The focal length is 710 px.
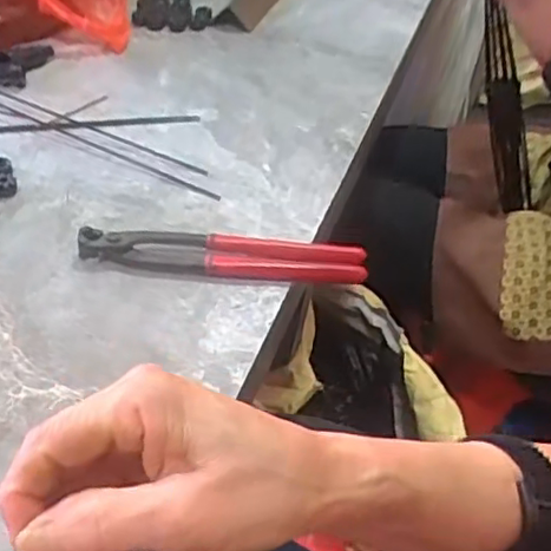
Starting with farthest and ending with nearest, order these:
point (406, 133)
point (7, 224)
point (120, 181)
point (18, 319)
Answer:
point (406, 133), point (120, 181), point (7, 224), point (18, 319)

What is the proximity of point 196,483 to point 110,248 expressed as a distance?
0.284 m

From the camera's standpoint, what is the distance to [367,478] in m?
0.269

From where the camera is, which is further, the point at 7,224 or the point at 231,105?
the point at 231,105

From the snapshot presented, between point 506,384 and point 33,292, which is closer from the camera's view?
point 33,292

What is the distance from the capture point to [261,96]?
67.7cm

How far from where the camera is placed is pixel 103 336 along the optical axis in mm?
444

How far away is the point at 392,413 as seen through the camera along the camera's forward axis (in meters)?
0.889

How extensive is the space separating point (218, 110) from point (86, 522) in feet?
1.633

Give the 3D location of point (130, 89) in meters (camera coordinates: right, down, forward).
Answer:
(-0.138, -0.174, 0.677)

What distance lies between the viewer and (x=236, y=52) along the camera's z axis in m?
0.754

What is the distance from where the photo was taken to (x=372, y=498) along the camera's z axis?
0.269m

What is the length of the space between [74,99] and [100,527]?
516 millimetres

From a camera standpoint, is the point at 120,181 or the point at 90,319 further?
the point at 120,181

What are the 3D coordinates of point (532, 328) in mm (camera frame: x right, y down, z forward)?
(272, 60, 812)

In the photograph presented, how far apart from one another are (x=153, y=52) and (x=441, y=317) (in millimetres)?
443

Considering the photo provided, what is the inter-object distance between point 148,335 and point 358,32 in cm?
47.9

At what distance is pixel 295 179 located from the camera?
59.5 cm

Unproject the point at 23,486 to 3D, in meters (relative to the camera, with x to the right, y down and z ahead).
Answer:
(-0.087, 0.073, 0.233)

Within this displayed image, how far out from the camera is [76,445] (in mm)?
236

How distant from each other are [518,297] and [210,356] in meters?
0.483

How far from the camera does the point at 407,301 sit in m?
0.897

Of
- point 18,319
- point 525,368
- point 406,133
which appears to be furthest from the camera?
point 406,133
